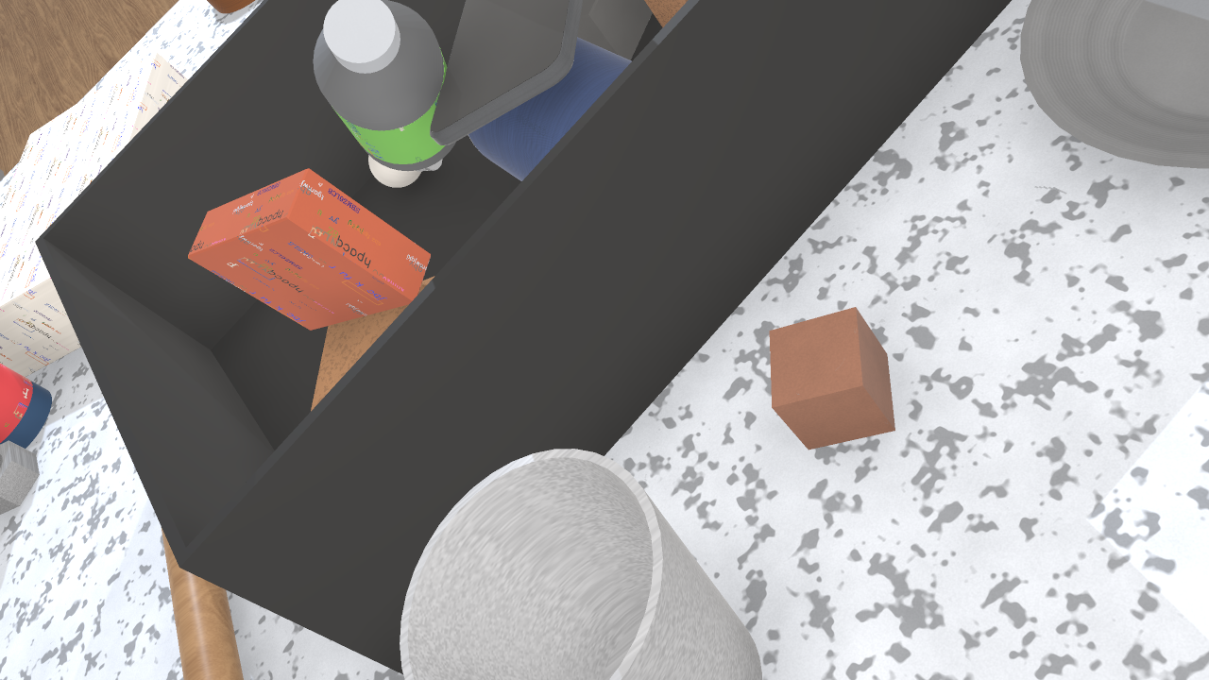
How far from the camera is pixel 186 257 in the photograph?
24.81 inches

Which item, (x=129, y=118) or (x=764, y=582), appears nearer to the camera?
(x=764, y=582)

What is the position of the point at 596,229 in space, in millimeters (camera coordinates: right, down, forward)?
(-3, -40, 403)

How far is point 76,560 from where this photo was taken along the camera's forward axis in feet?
2.049

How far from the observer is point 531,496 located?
35.5 cm

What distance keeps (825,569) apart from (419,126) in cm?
28.2

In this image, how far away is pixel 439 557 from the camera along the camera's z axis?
34.9cm

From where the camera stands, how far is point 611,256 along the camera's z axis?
41.3cm

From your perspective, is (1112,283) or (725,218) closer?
(1112,283)

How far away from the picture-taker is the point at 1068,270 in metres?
0.390

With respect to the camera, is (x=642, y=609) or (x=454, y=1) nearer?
(x=642, y=609)

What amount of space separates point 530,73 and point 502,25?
6.3 cm

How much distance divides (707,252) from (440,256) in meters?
0.198

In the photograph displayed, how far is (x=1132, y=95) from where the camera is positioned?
1.333 feet

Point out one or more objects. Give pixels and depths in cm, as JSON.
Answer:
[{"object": "box", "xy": [310, 252], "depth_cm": 48.9}]

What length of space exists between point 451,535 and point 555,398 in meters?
0.093

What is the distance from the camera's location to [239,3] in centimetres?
93.4

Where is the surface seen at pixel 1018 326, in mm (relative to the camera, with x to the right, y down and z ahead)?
(146, -5, 388)
